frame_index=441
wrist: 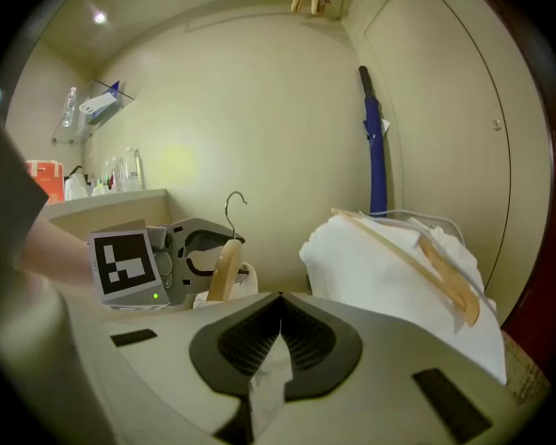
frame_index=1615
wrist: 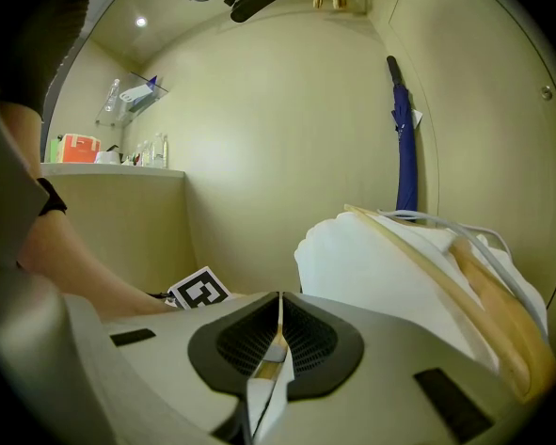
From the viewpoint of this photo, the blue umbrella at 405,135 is 0.283 m away.
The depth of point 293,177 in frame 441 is 0.490 m.
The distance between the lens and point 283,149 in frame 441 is 0.466 m.
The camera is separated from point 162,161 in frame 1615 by 0.543 m.
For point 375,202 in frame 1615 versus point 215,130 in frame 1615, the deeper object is point 215,130 in frame 1615.
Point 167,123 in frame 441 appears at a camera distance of 0.422 m.
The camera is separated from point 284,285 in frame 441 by 0.601 m.
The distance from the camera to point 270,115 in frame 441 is 0.434 m.
